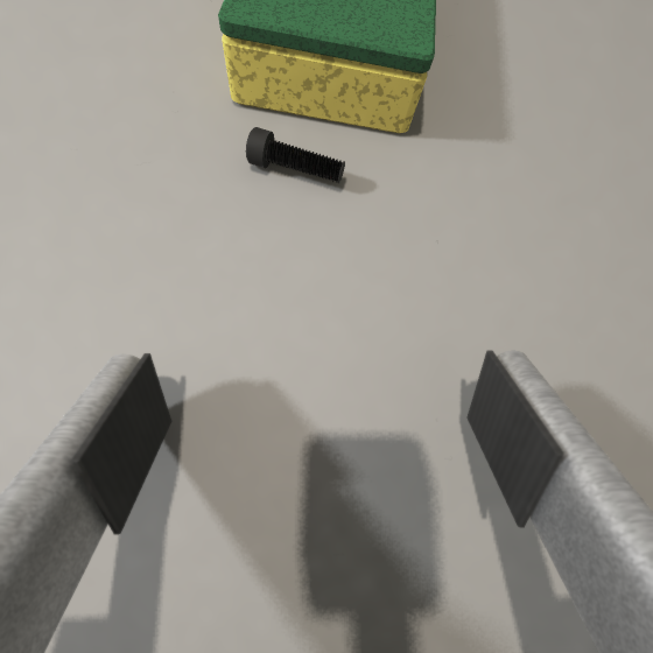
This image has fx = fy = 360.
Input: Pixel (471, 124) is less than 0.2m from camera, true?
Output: yep
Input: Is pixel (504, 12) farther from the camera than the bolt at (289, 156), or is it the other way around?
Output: Between pixel (504, 12) and the bolt at (289, 156), the more distant from the lens is pixel (504, 12).
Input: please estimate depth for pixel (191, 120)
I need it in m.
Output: From the viewpoint of this photo, pixel (191, 120) is 0.140m away.
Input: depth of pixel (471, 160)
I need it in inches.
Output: The camera sees pixel (471, 160) at a depth of 5.8in.
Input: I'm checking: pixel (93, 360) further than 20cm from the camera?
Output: nope
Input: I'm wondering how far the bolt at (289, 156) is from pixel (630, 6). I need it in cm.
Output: The distance separating pixel (630, 6) and the bolt at (289, 156) is roughly 23.3cm.
